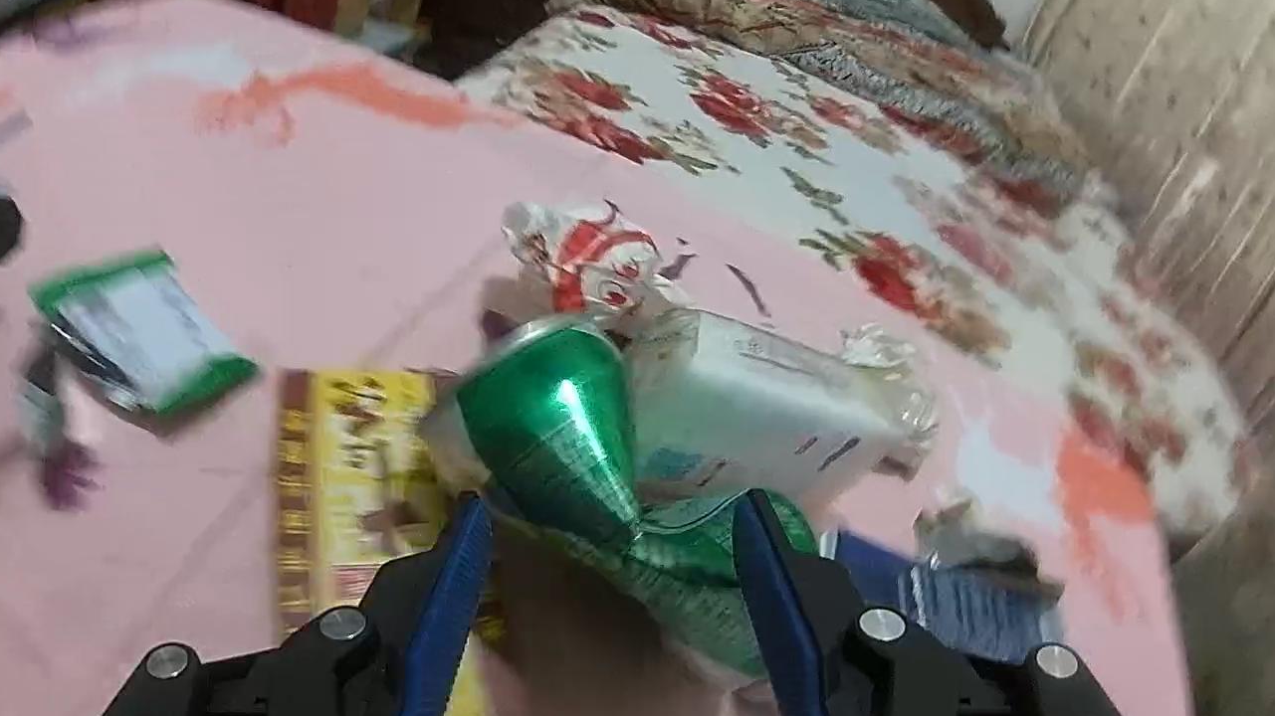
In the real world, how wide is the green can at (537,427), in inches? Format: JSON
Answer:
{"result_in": 1.8}
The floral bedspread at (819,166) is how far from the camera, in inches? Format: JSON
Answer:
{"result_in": 30.3}
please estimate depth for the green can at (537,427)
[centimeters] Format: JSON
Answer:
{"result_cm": 12.3}
